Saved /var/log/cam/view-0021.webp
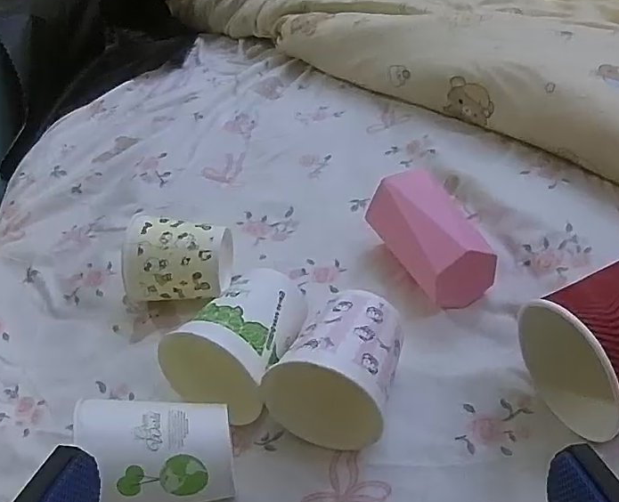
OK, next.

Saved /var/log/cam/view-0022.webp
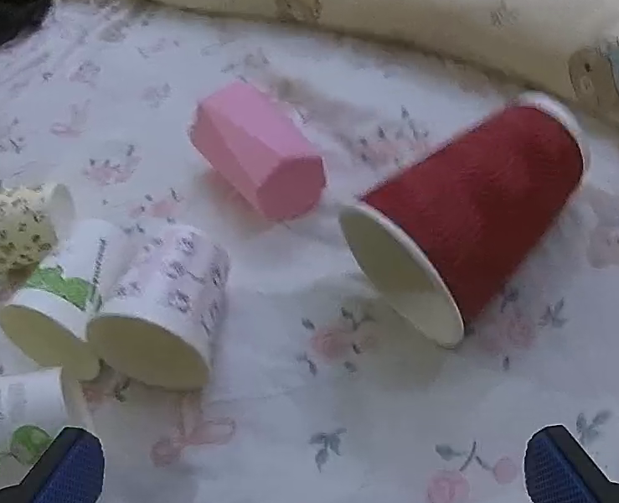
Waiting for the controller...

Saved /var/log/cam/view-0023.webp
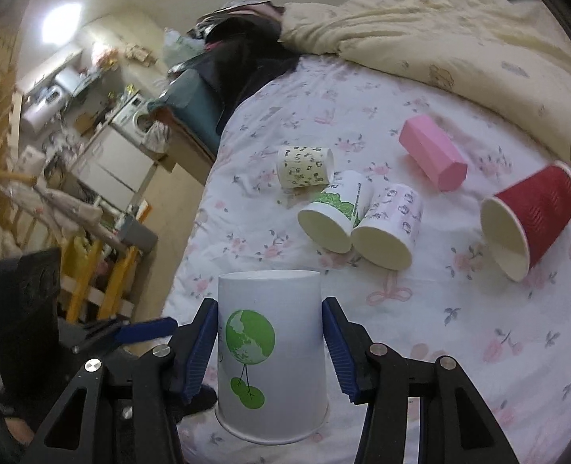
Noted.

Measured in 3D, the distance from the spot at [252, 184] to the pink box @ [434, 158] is 0.31 m.
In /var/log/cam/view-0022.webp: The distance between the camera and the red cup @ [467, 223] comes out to 0.22 m.
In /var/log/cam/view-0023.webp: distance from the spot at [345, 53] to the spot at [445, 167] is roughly 0.51 m
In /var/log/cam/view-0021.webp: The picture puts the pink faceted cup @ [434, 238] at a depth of 0.35 m.
